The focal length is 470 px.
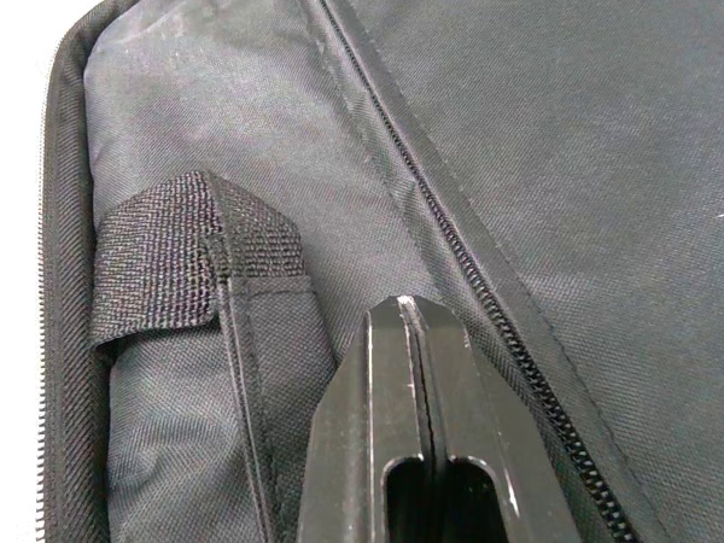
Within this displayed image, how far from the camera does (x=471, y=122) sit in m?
0.119

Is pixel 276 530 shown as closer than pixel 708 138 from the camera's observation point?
Yes

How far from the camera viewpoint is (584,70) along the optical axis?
0.398ft

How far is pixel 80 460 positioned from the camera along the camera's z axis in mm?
90

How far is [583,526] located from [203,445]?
0.066 m

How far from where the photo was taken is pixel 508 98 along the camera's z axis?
12.0 cm

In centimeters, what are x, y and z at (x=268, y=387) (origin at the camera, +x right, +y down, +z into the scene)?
(-1.7, 2.1, 8.6)

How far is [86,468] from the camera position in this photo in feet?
0.295

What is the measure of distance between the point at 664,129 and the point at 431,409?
95 mm

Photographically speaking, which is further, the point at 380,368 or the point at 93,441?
the point at 93,441

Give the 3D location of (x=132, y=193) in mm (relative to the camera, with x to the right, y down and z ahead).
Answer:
(-60, -20, 123)

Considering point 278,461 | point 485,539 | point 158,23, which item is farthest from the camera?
point 158,23

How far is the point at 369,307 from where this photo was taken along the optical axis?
10.2 cm

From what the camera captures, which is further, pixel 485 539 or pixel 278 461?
pixel 278 461

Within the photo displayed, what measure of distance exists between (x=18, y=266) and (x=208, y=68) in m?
0.080

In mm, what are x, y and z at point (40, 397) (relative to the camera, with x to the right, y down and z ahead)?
(-82, 32, 119)

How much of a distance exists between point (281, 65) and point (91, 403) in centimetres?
10.2

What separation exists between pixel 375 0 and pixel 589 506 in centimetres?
14.5

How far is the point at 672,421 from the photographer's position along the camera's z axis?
0.082 metres

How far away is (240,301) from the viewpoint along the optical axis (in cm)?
9.2

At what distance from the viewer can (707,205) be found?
0.100 m

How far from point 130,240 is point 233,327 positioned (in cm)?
3.7

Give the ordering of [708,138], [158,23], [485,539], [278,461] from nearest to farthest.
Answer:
[485,539] < [278,461] < [708,138] < [158,23]
